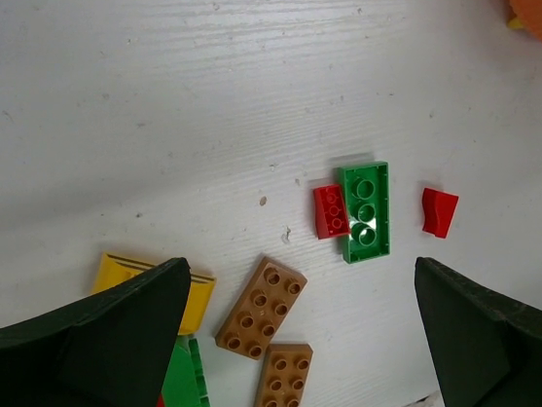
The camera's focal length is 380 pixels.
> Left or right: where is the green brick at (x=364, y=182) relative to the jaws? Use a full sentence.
With the gripper as reference, the green brick at (x=364, y=182) sits to the right.
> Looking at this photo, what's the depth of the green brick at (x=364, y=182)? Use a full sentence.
The green brick at (x=364, y=182) lies at roughly 0.247 m from the camera.
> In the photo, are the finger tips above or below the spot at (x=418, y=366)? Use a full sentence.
In the photo, the finger tips are above the spot at (x=418, y=366).
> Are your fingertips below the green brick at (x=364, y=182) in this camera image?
Yes.
